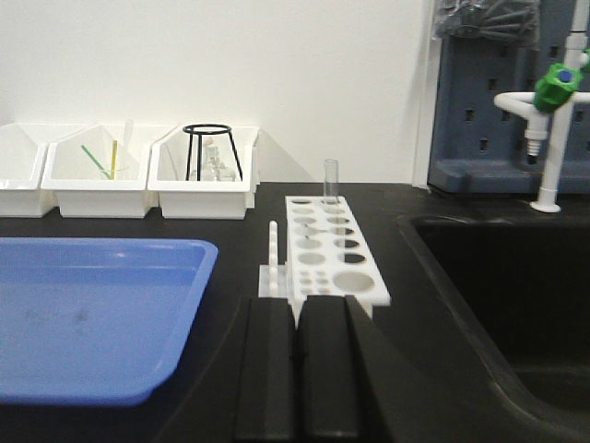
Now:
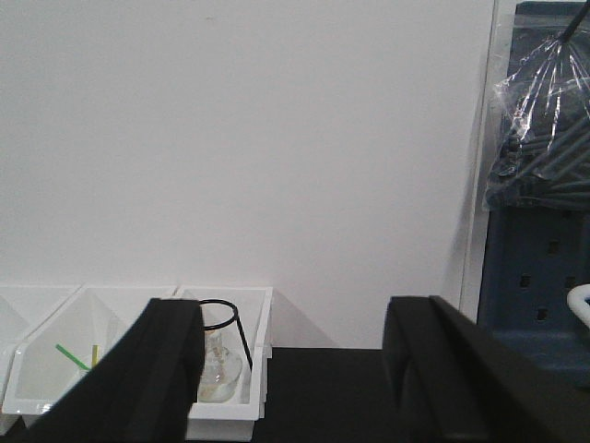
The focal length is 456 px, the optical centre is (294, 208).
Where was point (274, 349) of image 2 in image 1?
[262, 182]
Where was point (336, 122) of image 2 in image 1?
out of view
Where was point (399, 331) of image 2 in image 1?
on the gripper
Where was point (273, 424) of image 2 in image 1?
[261, 212]
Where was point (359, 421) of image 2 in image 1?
hidden
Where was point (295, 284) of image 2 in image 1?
[278, 125]
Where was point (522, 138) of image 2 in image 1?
out of view
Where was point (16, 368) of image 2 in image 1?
[50, 158]
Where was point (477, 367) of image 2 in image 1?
on the gripper
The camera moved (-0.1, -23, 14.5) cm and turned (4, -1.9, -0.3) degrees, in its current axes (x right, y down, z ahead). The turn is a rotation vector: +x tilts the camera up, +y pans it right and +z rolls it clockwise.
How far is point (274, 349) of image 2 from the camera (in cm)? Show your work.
Match in image 1: (262, 182)
Lens distortion: small
Corrected for the turn = (262, 182) rotated by (-4, 1.9, 0.3) degrees = (277, 214)
Parallax in y = 214 - 349 = -135 px
Pixels from centre = 214 - 208 = 6 px
Depth = (focal length * move down - pixels from centre * move ahead) / parallax = (456 * (-23) - 6 * 14.5) / (-135) = (-10488 - 87) / (-135) = -10575 / (-135) = 78.3 cm
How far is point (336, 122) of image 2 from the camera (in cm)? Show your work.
Match in image 1: out of view, so can't triangulate
Depth by eye: about 69.3 cm
